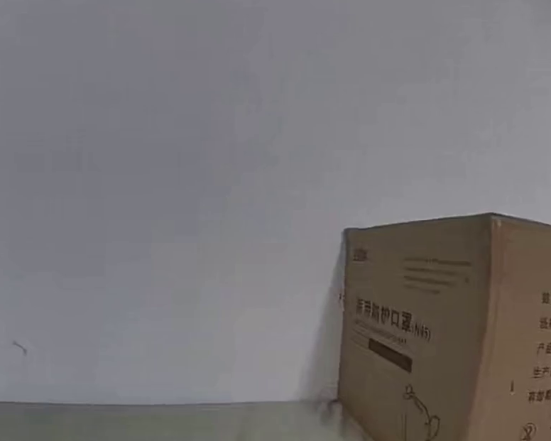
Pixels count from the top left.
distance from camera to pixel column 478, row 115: 50.7 inches
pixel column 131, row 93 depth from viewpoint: 42.1 inches
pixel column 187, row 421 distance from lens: 34.7 inches
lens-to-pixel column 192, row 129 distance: 43.2 inches
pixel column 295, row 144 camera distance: 45.4 inches
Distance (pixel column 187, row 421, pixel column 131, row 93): 35.4 inches
